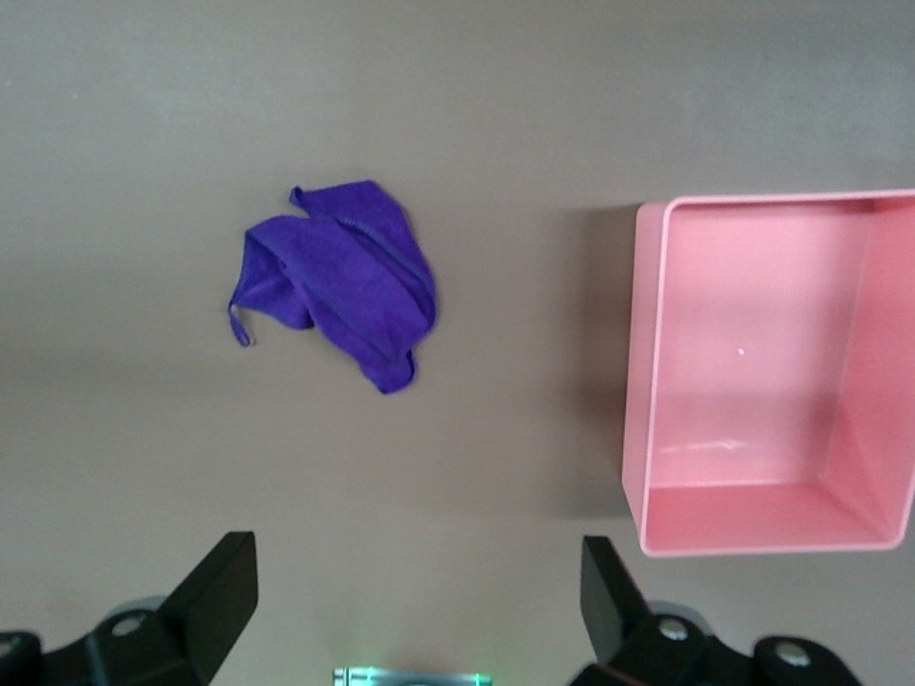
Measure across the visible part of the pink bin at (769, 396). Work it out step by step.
Real size ≈ 33.3 cm
Edge pixels: (769, 196), (769, 550)
Size in pixels = 550 − 196 = 354 px
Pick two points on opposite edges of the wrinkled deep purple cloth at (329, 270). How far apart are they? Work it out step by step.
Real size ≈ 19.1 cm
Edge pixels: (244, 242), (435, 306)
Size in pixels = √((435 − 244)² + (306 − 242)²) = 201 px
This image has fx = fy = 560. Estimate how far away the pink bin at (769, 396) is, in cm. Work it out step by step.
Distance = focal length × real size ÷ size in pixels = 560 × 33.3 ÷ 354 = 52.7 cm
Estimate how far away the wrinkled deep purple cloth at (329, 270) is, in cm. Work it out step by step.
Distance = focal length × real size ÷ size in pixels = 560 × 19.1 ÷ 201 = 53.2 cm
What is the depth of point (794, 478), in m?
0.598
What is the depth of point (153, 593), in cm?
65.0
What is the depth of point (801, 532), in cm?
53.0
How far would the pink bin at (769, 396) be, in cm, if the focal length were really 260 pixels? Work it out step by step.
Distance = focal length × real size ÷ size in pixels = 260 × 33.3 ÷ 354 = 24.5 cm
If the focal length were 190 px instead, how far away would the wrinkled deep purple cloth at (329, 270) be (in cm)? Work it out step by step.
Distance = focal length × real size ÷ size in pixels = 190 × 19.1 ÷ 201 = 18.1 cm
